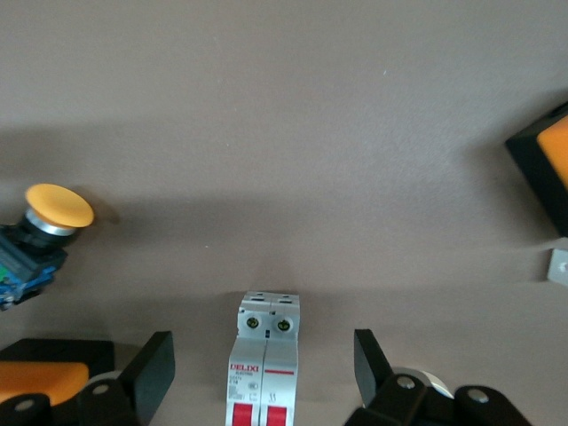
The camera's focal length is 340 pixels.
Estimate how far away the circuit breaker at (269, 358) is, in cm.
18.0
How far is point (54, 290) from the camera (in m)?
0.248
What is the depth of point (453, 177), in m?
0.228
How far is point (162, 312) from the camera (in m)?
0.246
